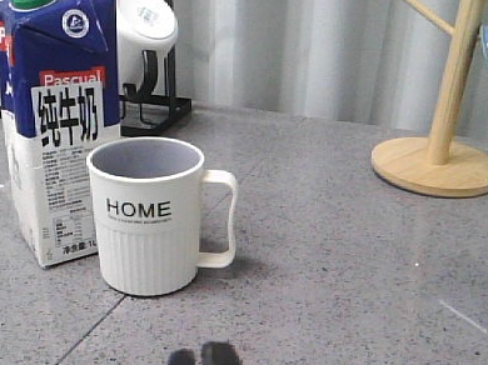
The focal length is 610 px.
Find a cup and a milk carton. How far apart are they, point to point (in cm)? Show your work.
Cup: pixel (129, 185), depth ~ 40.2 cm
Milk carton: pixel (51, 26), depth ~ 40.3 cm
Gap in the image plane ~ 11.5 cm
Depth gap = 40.3 - 40.2 = 0.1 cm
Total distance = sqrt(gap in the image plane**2 + depth gap**2) = sqrt(11.5**2 + 0.1**2) = 11.5 cm
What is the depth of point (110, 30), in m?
0.426
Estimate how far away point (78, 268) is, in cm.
49.0
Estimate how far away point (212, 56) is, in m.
0.856
